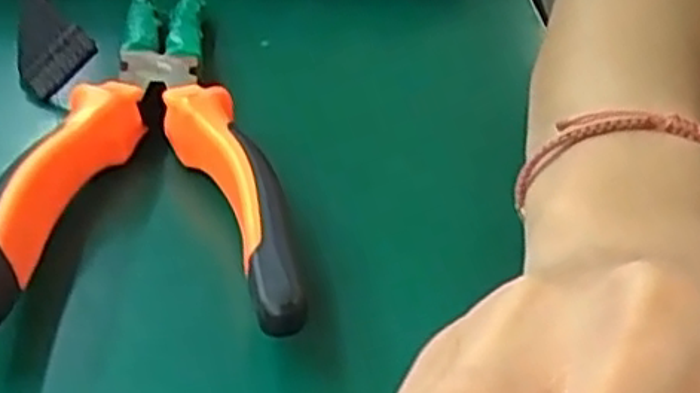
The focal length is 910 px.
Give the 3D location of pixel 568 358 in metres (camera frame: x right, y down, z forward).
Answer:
(0.034, 0.025, 0.141)

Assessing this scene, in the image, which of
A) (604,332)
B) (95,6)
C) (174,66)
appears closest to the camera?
(604,332)

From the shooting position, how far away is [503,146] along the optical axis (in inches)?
19.95

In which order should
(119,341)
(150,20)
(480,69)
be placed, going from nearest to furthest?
(119,341), (150,20), (480,69)

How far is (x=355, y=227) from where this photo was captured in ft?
1.616

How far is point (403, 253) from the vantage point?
521 millimetres

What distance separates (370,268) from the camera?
51.4cm

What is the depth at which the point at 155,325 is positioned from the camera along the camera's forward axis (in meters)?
0.234

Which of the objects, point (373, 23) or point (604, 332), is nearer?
point (604, 332)

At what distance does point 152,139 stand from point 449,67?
0.653 feet

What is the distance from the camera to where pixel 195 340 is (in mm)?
232

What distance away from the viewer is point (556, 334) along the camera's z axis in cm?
14.5

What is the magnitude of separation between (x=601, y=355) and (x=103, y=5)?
1.070 feet

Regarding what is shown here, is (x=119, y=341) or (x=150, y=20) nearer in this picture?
(x=119, y=341)

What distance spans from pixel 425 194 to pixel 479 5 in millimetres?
111

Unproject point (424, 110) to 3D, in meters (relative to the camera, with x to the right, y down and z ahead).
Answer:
(0.037, -0.043, 0.458)

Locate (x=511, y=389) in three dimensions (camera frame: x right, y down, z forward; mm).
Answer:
(25, 29, 139)

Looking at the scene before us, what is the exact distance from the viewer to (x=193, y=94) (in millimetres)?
276

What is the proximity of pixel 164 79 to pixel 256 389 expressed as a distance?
4.81 inches

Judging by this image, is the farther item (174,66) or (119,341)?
(174,66)

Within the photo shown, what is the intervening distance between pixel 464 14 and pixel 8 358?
289 mm

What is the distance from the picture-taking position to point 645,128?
240 mm

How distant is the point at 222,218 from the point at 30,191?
58 millimetres
